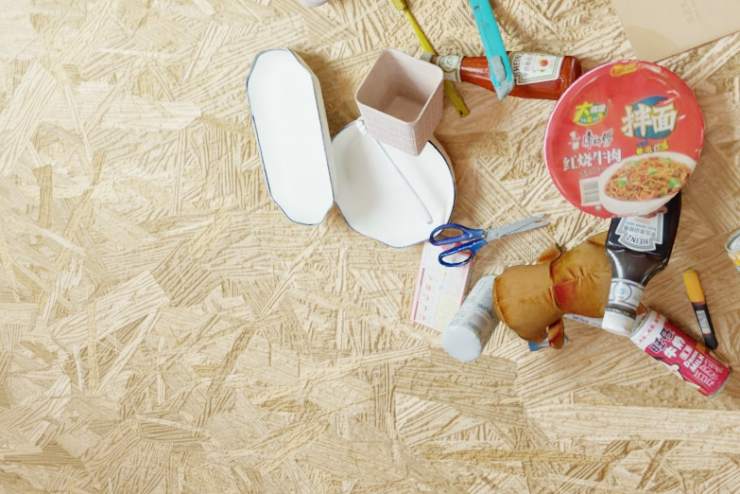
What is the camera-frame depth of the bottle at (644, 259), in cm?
106.8
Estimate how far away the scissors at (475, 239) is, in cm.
121.6
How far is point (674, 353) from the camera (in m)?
1.133
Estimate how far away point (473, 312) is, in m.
1.189
